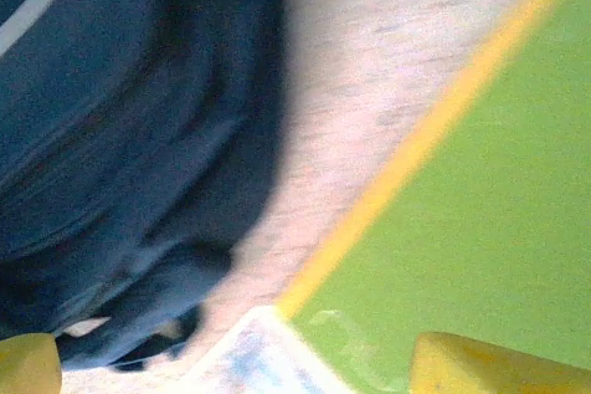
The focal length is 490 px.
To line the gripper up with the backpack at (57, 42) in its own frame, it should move 8 cm left and 3 cm up.
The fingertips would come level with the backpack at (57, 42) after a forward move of 15 cm.
